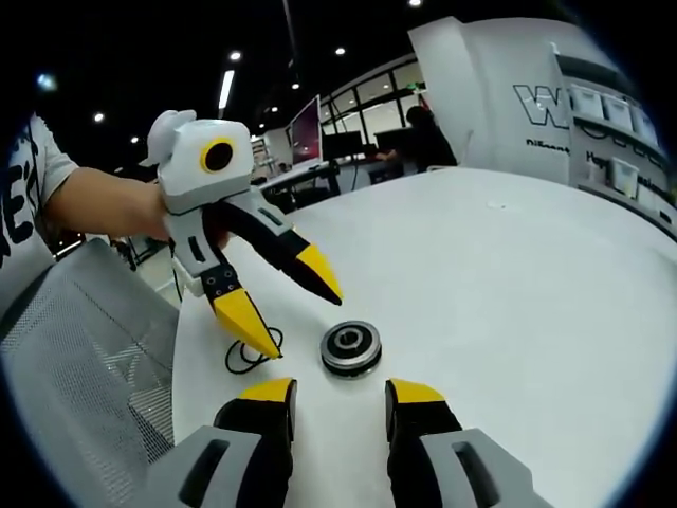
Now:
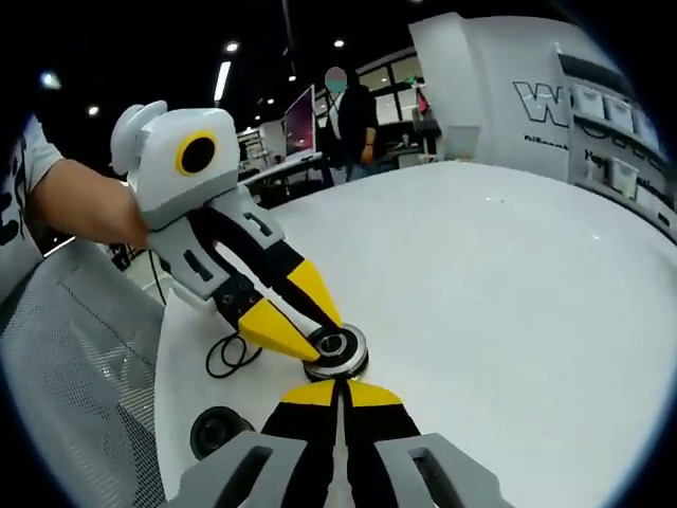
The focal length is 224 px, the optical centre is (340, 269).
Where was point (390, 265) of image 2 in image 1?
[399, 266]
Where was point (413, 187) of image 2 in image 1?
[418, 194]
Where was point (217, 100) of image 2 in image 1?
[221, 108]
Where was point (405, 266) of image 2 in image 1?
[413, 267]
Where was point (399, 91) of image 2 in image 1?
[401, 97]
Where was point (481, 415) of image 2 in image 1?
[488, 397]
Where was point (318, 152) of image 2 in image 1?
[325, 162]
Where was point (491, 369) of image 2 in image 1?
[495, 357]
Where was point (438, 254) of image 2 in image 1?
[443, 256]
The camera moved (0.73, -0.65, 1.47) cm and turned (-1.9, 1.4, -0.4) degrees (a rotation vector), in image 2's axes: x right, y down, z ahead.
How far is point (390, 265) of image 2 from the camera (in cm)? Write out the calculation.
In image 1: (399, 266)
Lens distortion: small
Without the rotation = (399, 266) rotated by (1.9, -1.4, 0.4) degrees = (393, 259)
Disparity in y = 259 - 265 = -6 px, too small to triangulate
Estimated depth ≈ 22.8 cm
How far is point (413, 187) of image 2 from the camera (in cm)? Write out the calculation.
In image 1: (418, 194)
Lens distortion: too large to triangulate
Estimated depth ≈ 48.8 cm
